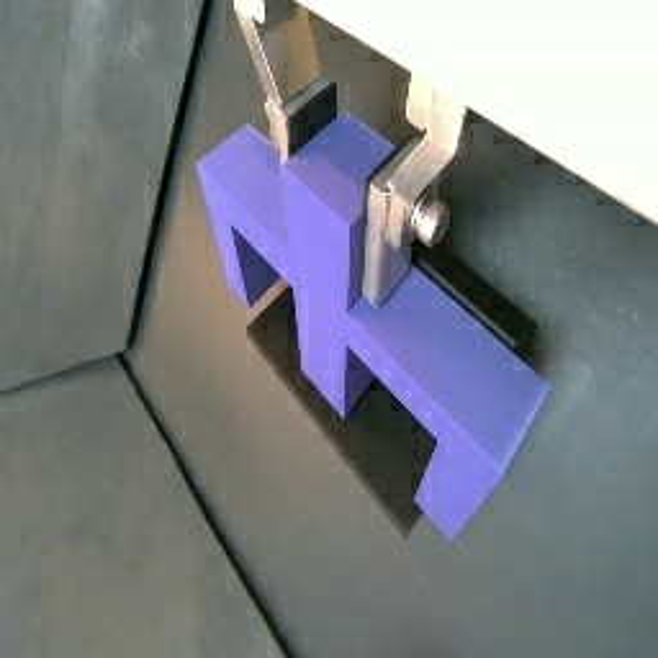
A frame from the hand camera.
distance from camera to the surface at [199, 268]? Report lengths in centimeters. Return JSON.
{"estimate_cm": 31.2}
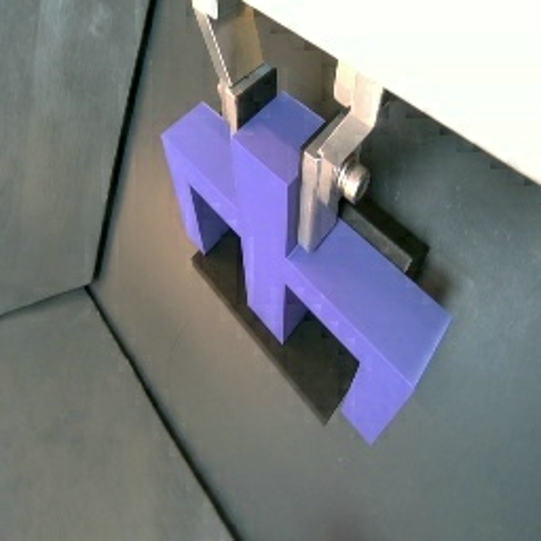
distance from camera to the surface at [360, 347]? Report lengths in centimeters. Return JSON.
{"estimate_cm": 13.3}
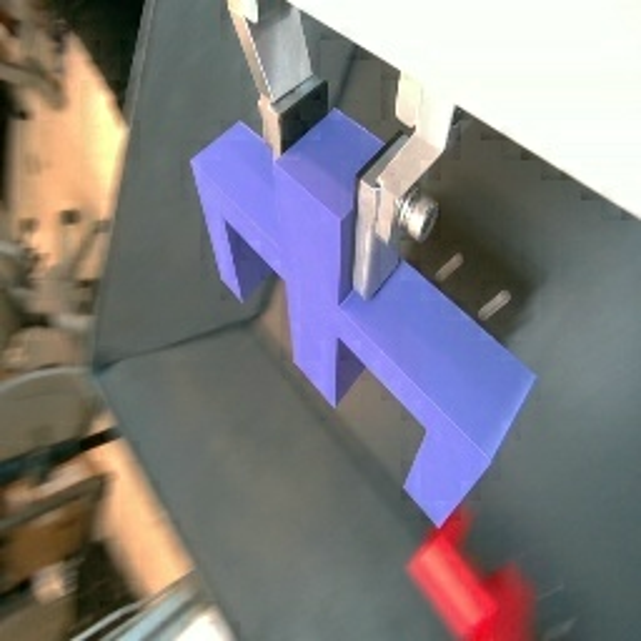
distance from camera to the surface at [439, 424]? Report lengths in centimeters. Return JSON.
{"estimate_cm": 12.9}
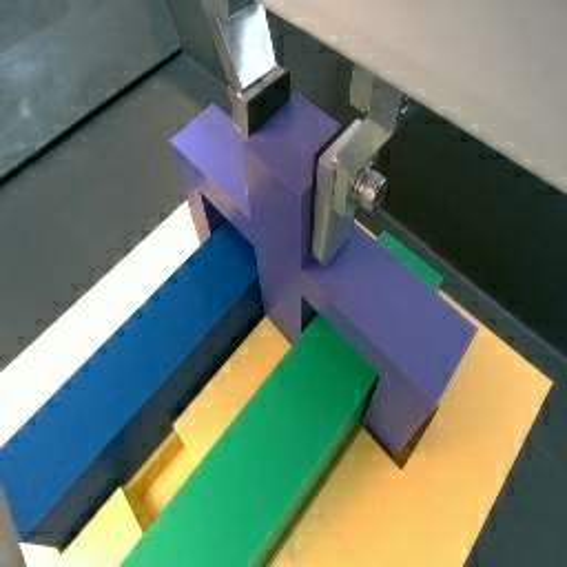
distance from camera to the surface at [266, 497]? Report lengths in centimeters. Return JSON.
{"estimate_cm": 13.9}
